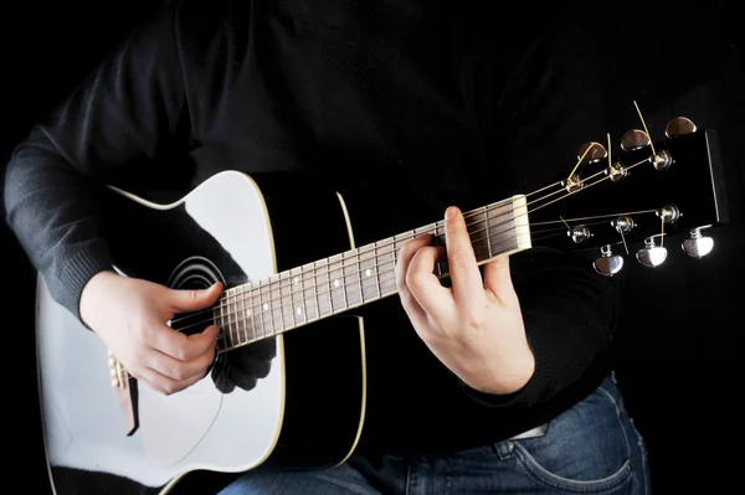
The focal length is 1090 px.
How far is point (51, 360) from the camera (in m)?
1.619
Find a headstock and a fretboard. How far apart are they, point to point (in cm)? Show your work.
Headstock: pixel (635, 199), depth ≈ 106.6 cm
Fretboard: pixel (354, 276), depth ≈ 124.8 cm
Difference across the image ≈ 28.8 cm
Depth difference = 124.8 - 106.6 = 18.2 cm
Total distance = √(difference across the image² + depth difference²) = √(28.8² + 18.2²) = 34.1 cm
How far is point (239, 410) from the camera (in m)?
1.370
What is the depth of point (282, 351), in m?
1.322
